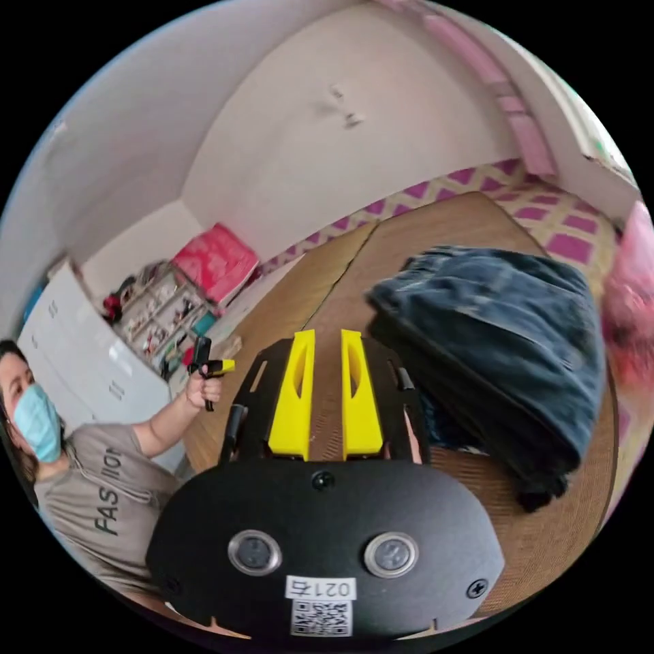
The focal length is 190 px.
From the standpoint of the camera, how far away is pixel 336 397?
44.4 centimetres

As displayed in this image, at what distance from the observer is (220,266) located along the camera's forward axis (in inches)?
90.62

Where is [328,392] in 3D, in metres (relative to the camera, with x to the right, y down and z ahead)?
(-0.009, 0.143, 0.472)

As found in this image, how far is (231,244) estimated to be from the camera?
7.767 ft

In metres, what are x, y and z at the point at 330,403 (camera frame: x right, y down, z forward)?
(-0.003, 0.161, 0.442)

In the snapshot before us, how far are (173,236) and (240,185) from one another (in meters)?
1.38

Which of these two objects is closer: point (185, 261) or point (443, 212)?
point (443, 212)

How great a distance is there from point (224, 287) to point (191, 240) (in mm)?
844

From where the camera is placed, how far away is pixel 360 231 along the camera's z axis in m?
1.51

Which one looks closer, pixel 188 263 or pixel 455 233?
pixel 455 233

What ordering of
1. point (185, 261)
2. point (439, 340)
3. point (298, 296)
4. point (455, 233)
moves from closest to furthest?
point (439, 340) < point (455, 233) < point (298, 296) < point (185, 261)

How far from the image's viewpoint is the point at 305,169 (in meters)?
1.42

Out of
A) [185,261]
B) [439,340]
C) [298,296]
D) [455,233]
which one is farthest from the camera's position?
[185,261]

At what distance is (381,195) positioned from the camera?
135.3 centimetres

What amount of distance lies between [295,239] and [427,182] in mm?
1532

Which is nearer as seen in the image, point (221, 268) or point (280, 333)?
point (280, 333)

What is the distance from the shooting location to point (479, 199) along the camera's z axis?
0.82 metres

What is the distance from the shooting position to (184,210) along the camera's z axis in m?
2.18

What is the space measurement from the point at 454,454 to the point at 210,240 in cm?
310.5

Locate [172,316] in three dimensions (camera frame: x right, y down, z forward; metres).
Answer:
(-2.220, -0.260, 2.172)

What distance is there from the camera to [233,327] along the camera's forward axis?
158.5 cm

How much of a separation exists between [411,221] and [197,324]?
2821 millimetres

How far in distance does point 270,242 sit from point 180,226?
5.320ft
